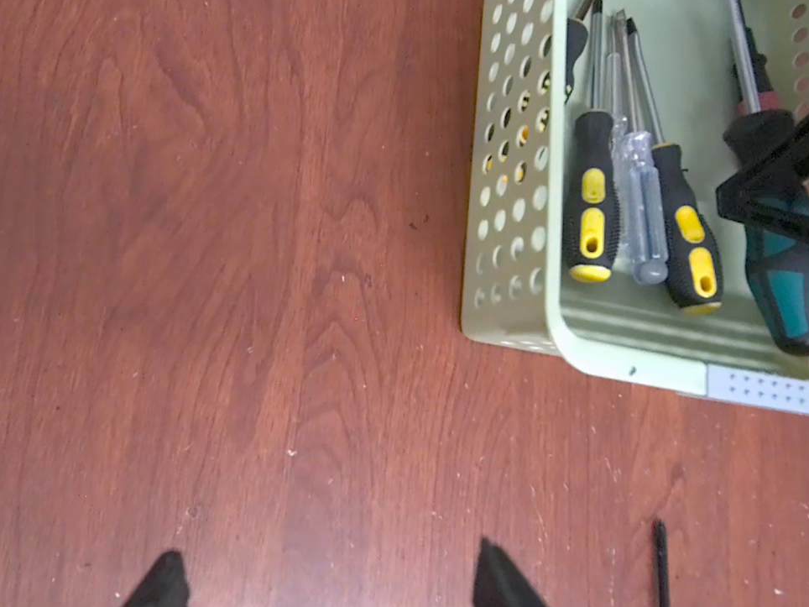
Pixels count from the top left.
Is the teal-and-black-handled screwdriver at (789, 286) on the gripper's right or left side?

Easy: right.

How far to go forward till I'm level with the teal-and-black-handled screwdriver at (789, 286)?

Still 16.6 cm.

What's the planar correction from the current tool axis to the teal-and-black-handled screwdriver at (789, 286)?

Move 21.4 cm to the right and 5.2 cm down.

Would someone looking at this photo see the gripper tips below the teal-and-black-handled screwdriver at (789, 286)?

Yes.

